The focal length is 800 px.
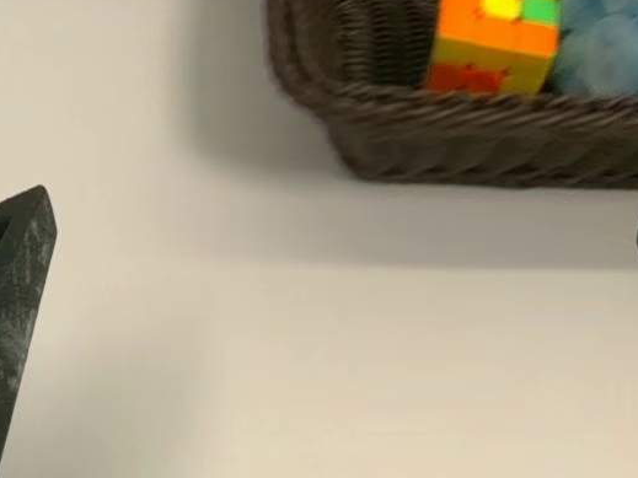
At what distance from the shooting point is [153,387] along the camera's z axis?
1.170 feet

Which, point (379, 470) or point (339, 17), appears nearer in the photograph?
point (379, 470)

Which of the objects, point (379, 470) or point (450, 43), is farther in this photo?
point (450, 43)

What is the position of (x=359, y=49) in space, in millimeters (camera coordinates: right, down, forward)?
(23, -108, 453)

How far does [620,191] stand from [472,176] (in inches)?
3.19

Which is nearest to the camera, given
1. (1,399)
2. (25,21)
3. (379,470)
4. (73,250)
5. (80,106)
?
(1,399)

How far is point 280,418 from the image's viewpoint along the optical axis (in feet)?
1.15

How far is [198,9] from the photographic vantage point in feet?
1.60

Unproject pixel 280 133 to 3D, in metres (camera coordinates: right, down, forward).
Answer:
(-0.021, -0.058, 0.436)

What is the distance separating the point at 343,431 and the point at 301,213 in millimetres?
117

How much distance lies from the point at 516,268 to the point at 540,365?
51mm

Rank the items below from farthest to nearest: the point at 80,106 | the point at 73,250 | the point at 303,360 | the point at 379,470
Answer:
1. the point at 80,106
2. the point at 73,250
3. the point at 303,360
4. the point at 379,470

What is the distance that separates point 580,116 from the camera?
12.49 inches

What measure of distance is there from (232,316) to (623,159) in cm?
20.0

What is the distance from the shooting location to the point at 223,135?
43.4 cm

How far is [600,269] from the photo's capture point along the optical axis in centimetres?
39.3

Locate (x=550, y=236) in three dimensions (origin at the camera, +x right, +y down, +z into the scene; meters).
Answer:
(0.116, -0.001, 0.403)

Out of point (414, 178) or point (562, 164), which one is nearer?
point (562, 164)

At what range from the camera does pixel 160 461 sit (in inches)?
13.35

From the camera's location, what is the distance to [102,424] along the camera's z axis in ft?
1.14

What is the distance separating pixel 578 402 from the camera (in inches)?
14.03

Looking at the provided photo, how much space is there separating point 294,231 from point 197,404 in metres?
0.10

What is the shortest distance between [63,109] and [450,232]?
226 millimetres
